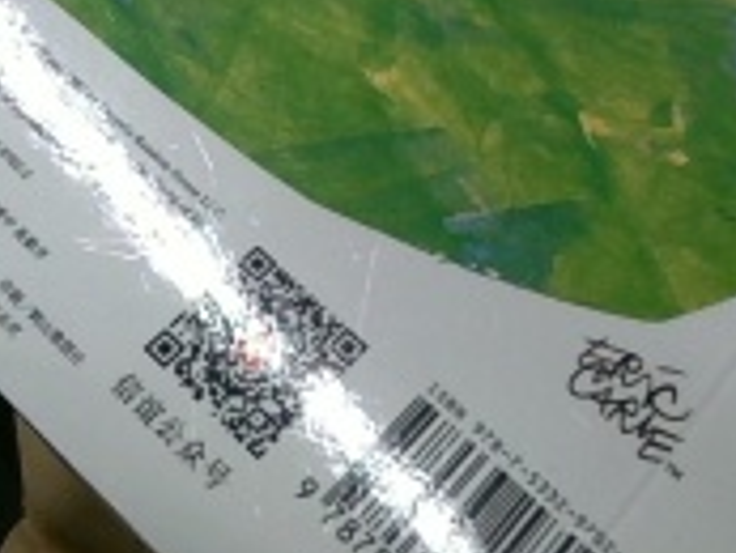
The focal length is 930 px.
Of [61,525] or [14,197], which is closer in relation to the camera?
[14,197]

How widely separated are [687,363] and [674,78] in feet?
0.095

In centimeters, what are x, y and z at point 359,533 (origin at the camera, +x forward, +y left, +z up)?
(7.0, 0.1, -1.9)

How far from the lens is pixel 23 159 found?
79 millimetres

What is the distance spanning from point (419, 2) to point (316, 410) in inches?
1.62

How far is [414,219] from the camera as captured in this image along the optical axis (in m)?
0.080

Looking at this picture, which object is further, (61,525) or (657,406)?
(61,525)

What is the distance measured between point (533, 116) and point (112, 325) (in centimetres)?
4.2

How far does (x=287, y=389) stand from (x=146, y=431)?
0.011 metres

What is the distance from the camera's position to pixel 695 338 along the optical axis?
79mm

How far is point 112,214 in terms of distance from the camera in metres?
0.078

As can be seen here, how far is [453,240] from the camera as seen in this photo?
0.263ft

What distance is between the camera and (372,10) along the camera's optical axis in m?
0.088

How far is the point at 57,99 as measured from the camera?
0.265 ft

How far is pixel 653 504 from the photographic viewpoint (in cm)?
7.3

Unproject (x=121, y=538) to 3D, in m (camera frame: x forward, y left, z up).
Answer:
(0.098, 0.026, -0.028)

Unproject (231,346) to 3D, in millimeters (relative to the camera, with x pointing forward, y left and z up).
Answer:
(75, 11, -6)

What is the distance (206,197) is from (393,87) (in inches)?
0.80

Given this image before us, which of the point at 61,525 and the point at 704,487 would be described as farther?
the point at 61,525

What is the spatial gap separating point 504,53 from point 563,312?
26 millimetres

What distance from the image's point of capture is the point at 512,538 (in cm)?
7.1
